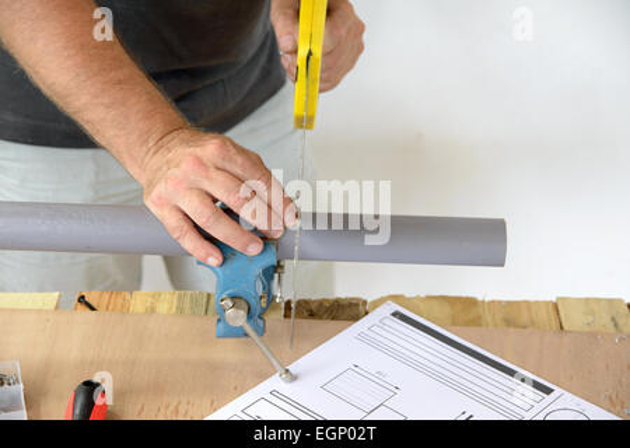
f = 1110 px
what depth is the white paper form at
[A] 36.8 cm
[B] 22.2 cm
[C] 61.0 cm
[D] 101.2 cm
D
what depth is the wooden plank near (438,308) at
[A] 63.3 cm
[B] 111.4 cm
B
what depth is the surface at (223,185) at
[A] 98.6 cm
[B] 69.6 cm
A
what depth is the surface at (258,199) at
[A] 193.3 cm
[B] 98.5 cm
B
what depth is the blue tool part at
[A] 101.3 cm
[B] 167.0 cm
A
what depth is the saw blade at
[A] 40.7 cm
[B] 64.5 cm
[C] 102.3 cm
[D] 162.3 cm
C
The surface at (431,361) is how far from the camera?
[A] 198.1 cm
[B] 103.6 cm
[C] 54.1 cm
B
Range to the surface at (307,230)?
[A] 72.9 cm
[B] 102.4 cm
B
